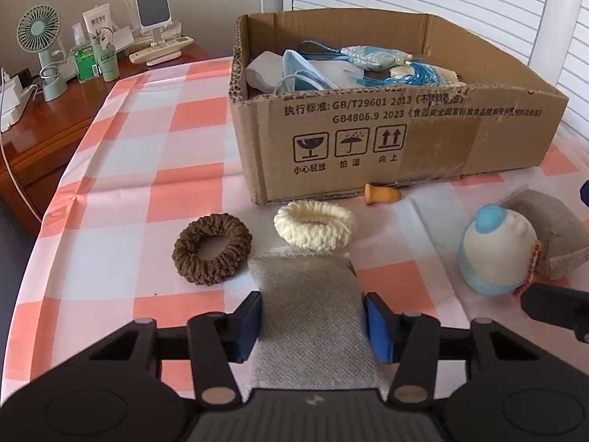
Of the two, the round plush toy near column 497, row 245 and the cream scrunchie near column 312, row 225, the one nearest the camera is the round plush toy.
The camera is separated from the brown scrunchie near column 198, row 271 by 165 millimetres.
